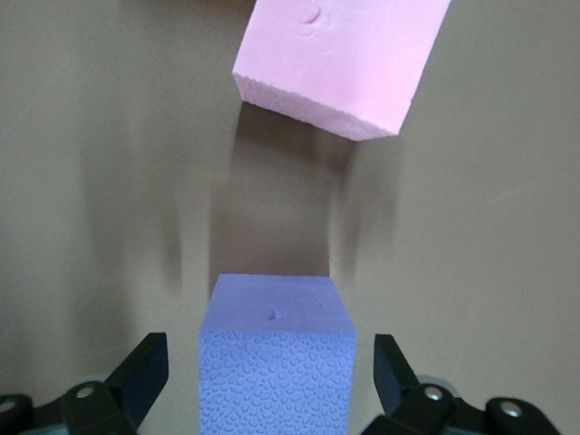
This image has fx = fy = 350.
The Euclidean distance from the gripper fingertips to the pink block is 12.6cm.
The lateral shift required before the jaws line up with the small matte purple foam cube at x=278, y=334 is 0.5cm right.
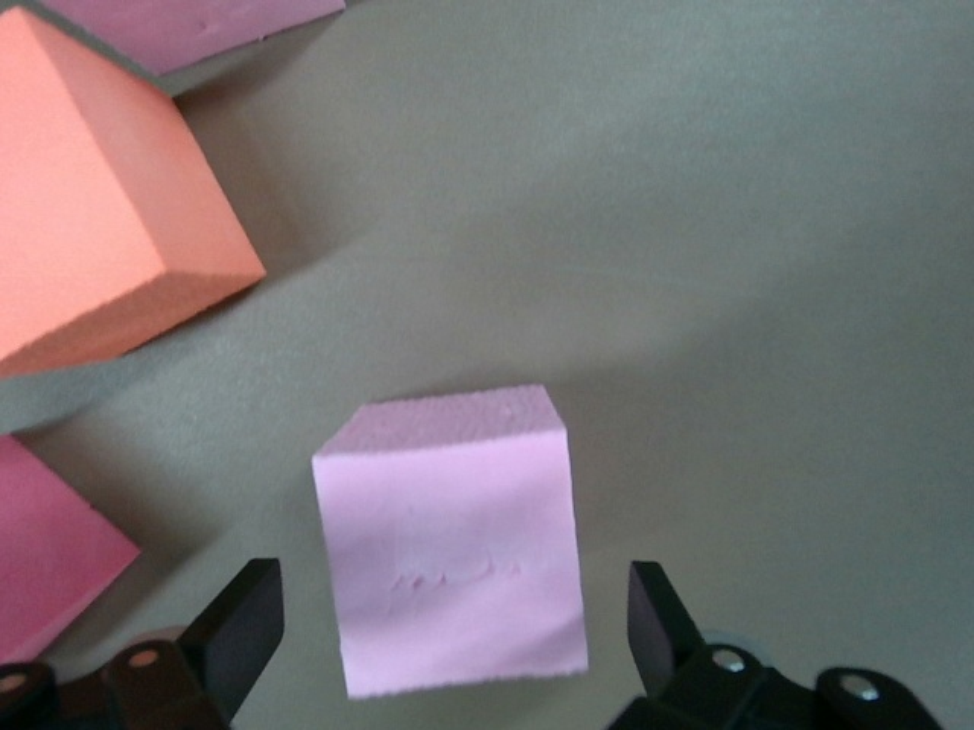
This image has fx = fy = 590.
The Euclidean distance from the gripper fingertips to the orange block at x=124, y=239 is 12.1cm.
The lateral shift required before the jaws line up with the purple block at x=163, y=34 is 8.0cm left.
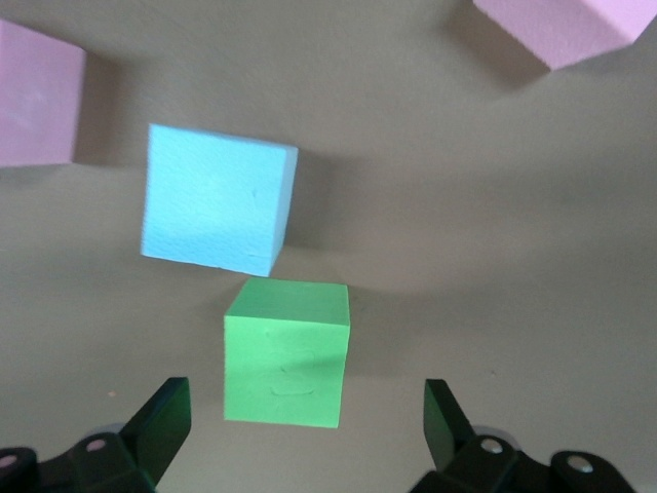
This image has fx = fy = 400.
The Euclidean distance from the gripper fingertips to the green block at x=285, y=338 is 3.8cm.
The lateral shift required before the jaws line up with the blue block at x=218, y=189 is 4.0cm left.
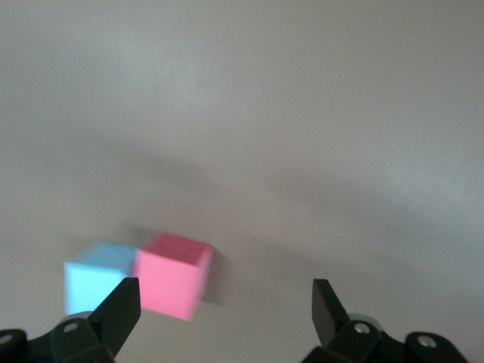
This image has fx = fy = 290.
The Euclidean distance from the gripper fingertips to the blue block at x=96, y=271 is 19.1cm.
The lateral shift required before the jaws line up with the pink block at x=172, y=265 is 6.0cm left.
